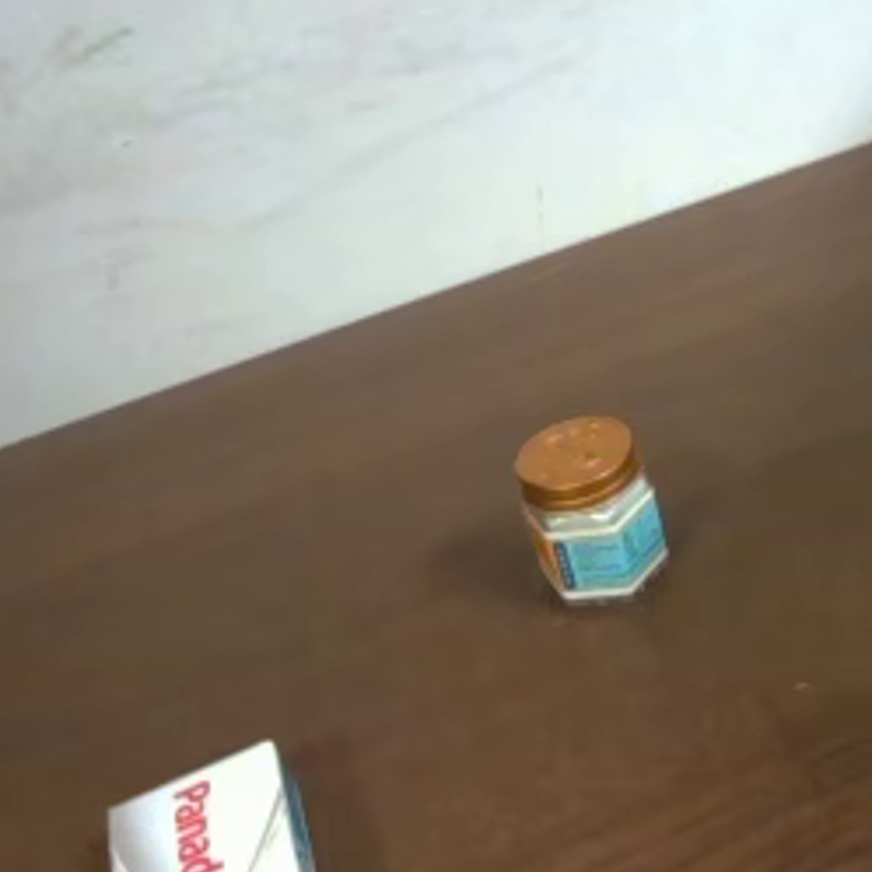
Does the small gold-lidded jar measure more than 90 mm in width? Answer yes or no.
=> no
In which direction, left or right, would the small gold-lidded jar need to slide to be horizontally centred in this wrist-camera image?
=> left
